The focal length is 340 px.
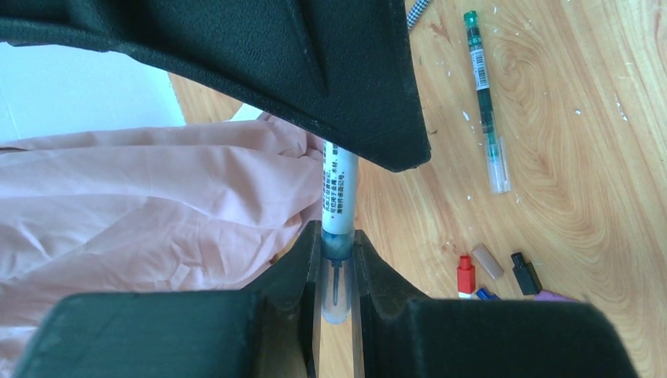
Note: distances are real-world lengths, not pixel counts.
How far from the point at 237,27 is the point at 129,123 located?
2.083ft

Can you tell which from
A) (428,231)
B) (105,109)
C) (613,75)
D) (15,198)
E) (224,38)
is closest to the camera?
(224,38)

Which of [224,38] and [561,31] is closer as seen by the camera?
[224,38]

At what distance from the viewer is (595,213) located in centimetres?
23.6

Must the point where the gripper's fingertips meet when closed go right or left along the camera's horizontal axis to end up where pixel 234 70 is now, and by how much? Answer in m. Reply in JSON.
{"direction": "left", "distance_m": 0.024}

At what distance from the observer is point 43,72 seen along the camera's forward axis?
538 millimetres

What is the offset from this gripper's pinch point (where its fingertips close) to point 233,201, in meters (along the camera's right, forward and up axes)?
(-0.092, 0.146, 0.010)

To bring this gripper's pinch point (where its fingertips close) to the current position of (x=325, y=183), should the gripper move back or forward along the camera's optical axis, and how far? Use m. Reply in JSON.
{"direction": "back", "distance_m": 0.041}

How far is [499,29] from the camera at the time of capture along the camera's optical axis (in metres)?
0.250

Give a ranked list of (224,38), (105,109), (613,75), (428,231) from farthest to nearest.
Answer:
1. (105,109)
2. (428,231)
3. (613,75)
4. (224,38)

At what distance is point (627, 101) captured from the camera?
0.695ft

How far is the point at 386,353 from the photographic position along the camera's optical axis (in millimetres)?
54

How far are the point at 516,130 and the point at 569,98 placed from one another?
39 millimetres

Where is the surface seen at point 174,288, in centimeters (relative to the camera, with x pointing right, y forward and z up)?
(-16.8, 34.4, -9.8)

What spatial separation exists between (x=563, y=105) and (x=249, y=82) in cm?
23.8

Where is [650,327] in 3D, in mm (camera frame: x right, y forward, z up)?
(213, 231, -92)

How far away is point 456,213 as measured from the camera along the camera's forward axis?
1.015ft

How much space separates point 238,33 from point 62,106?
2.092 ft

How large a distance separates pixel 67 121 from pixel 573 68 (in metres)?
0.672

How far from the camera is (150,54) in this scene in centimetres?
6.9

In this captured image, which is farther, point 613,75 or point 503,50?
point 503,50

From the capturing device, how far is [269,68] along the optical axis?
8.0 cm

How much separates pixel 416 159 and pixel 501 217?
219 millimetres

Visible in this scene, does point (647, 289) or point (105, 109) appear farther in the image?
point (105, 109)

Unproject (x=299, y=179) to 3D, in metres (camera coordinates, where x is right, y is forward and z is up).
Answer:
(-0.039, 0.329, 0.012)

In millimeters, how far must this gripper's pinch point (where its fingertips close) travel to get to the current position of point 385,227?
227

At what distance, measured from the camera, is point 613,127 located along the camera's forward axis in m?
0.219
